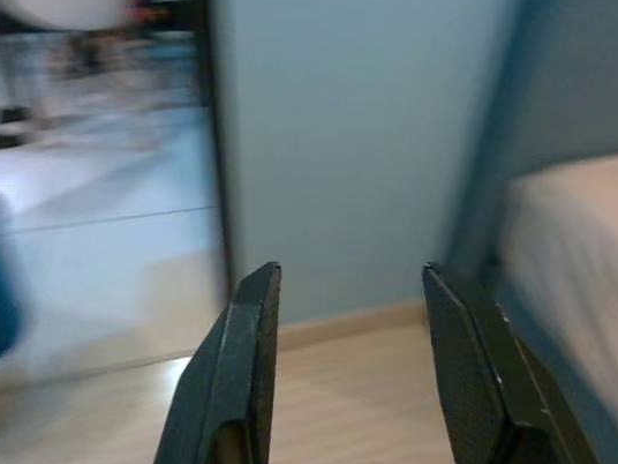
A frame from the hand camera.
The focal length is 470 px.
(1) Tell me how far into the scene the spot at pixel [354, 240] sits, measured from the camera. (Unit: mm)
Solution: 847 millimeters
(2) Please tell me the depth of the spot at pixel [491, 192] as seen from the camera. (Unit: mm)
Solution: 768 millimeters
(3) how far away is the spot at pixel [492, 223] from the spot at pixel [354, 240]
(Unit: mm)
Solution: 237 millimeters
(4) Does the camera see the spot at pixel [564, 316] at a greater distance than the spot at pixel [204, 387]? Yes or no?
Solution: yes
